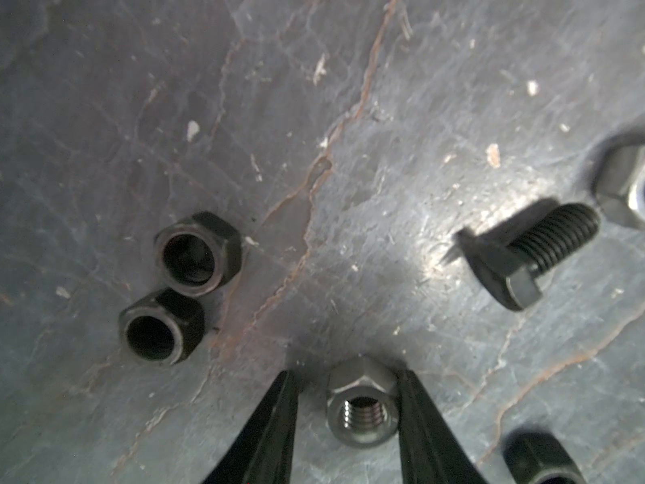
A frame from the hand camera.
[request] Filling the blank in 'the silver nut @ [360, 412] is to the ___ of the black screw @ [526, 255]', which word makes it false, right or left?
[reply] right
[request] To hide the black screw @ [526, 255], which half of the photo should you cover, the right or left?
[reply] right
